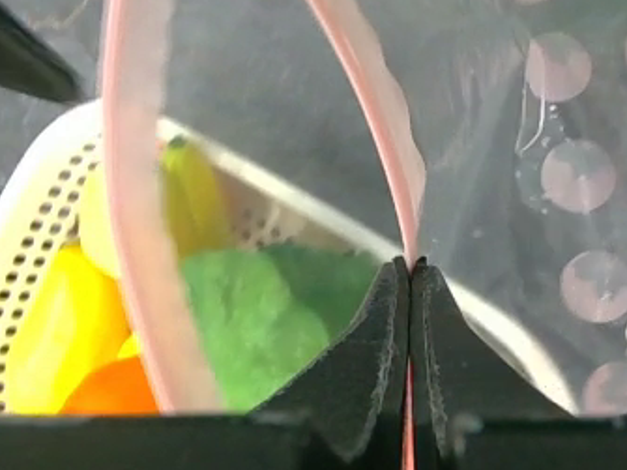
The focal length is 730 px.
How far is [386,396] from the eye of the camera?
8.5 cm

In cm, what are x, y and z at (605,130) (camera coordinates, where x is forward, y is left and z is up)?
(34.8, -14.6, 5.2)

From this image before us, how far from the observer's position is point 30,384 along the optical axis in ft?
1.51

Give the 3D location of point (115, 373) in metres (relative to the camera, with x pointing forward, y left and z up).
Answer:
(0.400, 0.100, -0.070)

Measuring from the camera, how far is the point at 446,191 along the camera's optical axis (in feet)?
1.23

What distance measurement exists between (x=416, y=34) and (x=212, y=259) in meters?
0.17

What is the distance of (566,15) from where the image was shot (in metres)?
0.36

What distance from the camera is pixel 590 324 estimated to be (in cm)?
34.2

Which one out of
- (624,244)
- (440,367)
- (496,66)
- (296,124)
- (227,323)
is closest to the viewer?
(440,367)

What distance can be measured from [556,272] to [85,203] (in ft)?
0.86

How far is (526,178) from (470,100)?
5.2 cm

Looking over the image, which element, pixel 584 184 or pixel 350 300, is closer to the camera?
pixel 350 300

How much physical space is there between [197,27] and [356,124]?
0.14 m

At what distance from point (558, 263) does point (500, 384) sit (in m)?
0.28

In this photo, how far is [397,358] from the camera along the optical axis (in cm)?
9.8

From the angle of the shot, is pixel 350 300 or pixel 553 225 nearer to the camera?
pixel 350 300

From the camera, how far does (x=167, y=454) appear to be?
0.04 metres

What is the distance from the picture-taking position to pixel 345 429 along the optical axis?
0.07m

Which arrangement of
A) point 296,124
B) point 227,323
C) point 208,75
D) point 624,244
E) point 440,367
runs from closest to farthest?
point 440,367 < point 227,323 < point 624,244 < point 296,124 < point 208,75

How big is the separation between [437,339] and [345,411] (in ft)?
0.09

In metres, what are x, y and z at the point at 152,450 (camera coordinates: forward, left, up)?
(0.036, 0.007, -0.010)

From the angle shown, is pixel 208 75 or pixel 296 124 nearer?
pixel 296 124

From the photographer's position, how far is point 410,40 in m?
0.39
